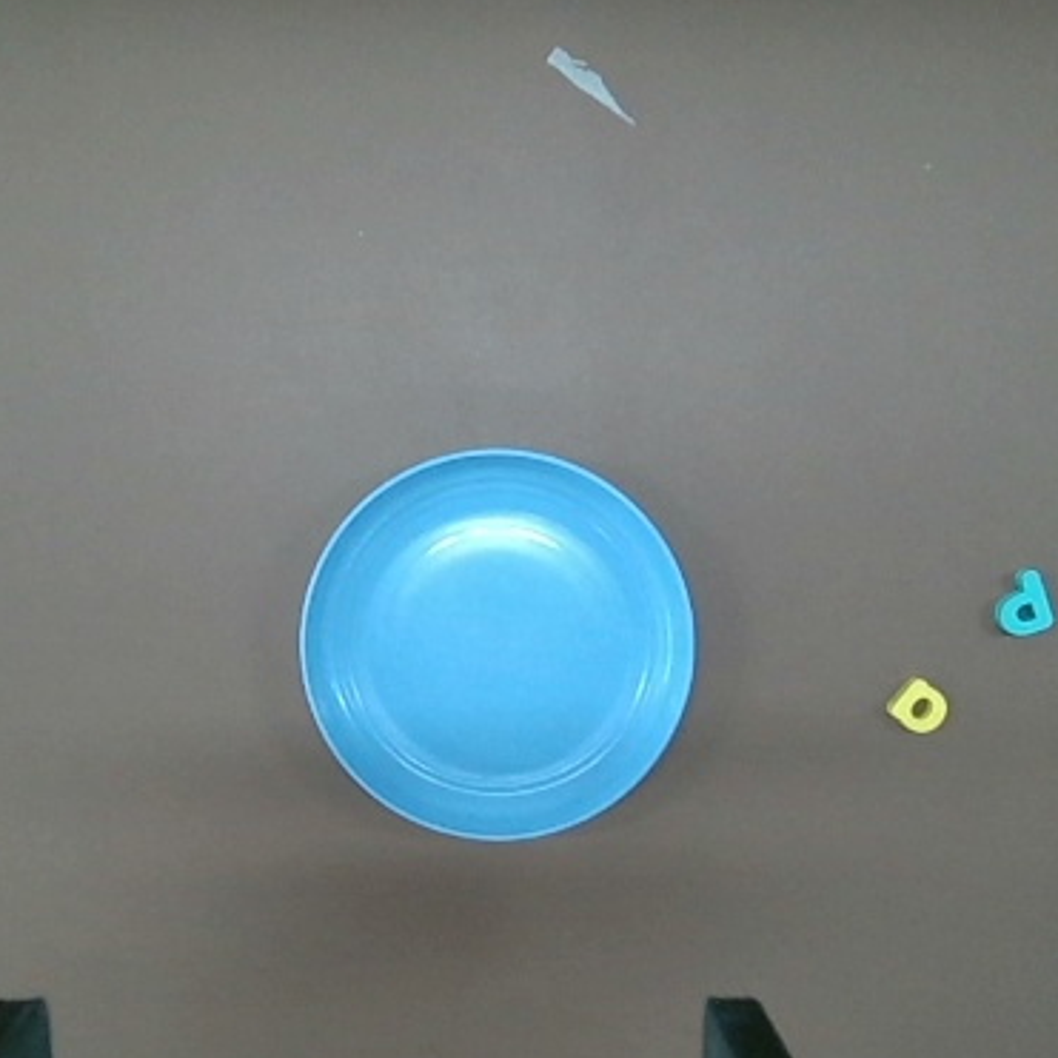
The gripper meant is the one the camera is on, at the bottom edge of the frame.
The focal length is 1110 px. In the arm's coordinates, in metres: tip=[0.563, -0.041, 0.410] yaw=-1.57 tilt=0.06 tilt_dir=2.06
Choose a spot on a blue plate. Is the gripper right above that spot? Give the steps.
Blue plate: pixel (494, 608)
Going straight down, the gripper lands at: (474, 633)
Gap right in the picture ≈ 0.011 m
Gap up in the picture ≈ 0.012 m
Picture right, in the arm's axes = (cos(yaw), sin(yaw)) = (cos(-1.57), sin(-1.57)) = (0.001, -1.000)
Picture up, in the arm's axes = (-sin(yaw), cos(yaw)) = (1.000, 0.001)
Move = gap right * picture right + gap up * picture up = 0.011 * (0.001, -1.000) + 0.012 * (1.000, 0.001) = (0.012, -0.011) m
Target = tip + move = (0.563, -0.041) + (0.012, -0.011) = (0.575, -0.052) m
Distance to move = sqrt(0.012^2 + (-0.011)^2) = 0.016 m
Lined up (within 0.02 m)? 0.016 < 0.02, so yes
